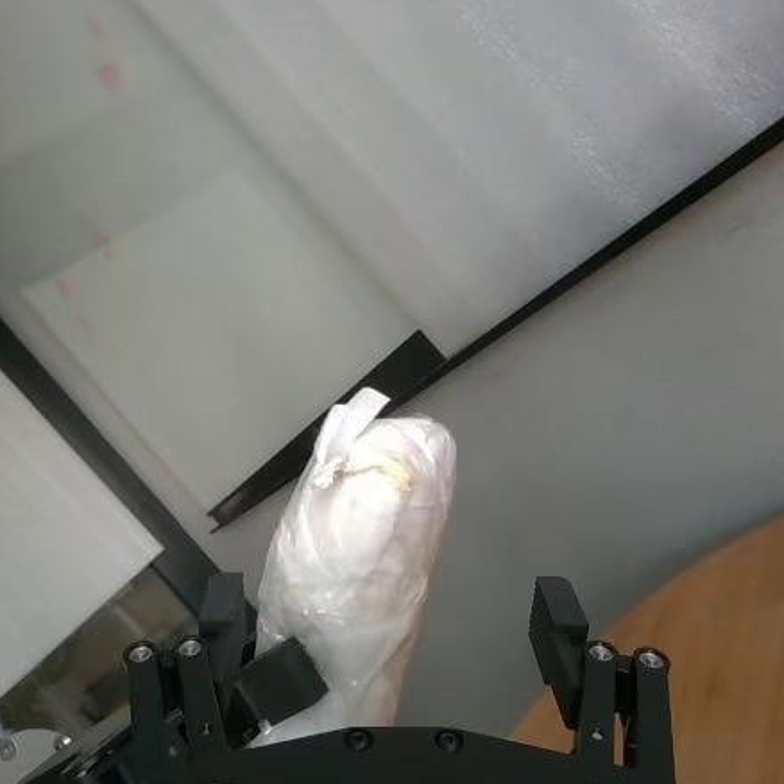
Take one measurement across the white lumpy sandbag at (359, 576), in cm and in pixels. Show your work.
Actual size ≈ 4.5 cm
Edge pixels: (269, 555), (426, 593)
Size in the image = √((426 − 269)² + (593 − 555)²) = 162 px
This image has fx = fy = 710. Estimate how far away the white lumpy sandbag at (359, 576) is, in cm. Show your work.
Depth = focal length × actual size ÷ size in the image = 710 × 4.5 ÷ 162 = 19.7 cm
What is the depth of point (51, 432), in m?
2.43
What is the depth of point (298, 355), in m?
1.06
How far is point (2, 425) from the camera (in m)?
2.41
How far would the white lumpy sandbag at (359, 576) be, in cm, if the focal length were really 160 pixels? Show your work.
Depth = focal length × actual size ÷ size in the image = 160 × 4.5 ÷ 162 = 4.4 cm
